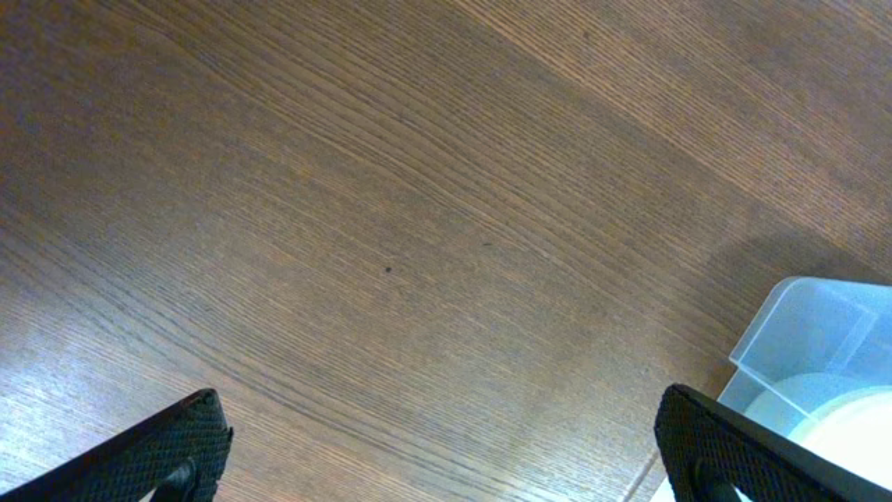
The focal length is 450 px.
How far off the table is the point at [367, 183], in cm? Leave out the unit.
0
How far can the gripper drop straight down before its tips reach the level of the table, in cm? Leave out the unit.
19
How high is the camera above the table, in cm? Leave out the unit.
28
